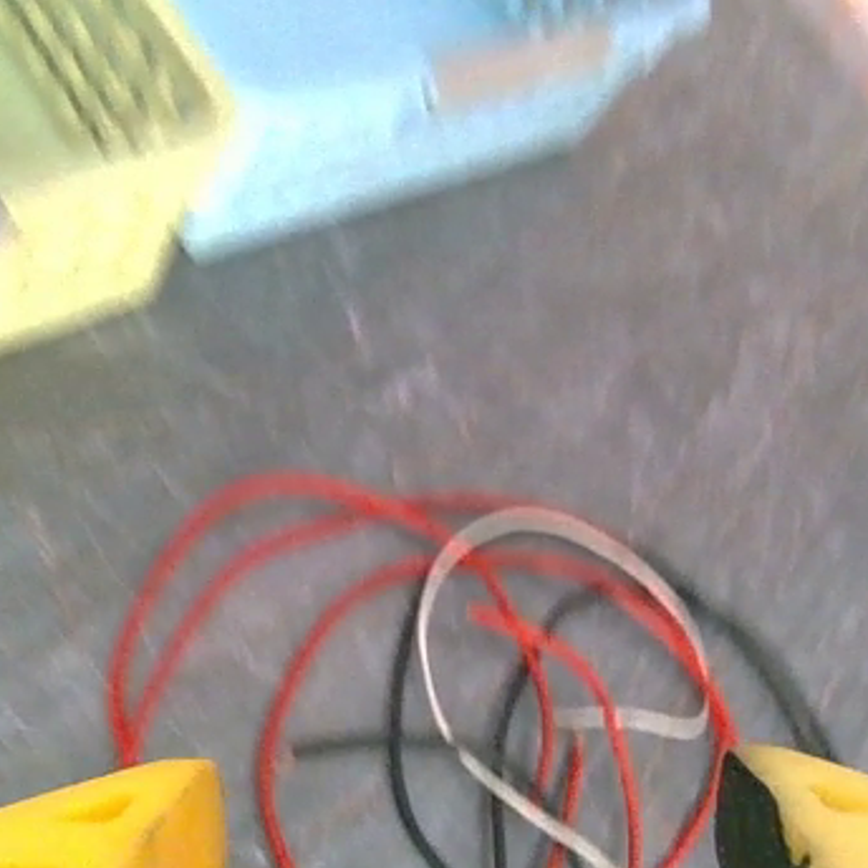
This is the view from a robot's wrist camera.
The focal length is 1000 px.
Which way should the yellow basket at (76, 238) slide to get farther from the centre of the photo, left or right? Left.
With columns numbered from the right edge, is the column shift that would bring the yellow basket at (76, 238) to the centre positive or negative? Negative.
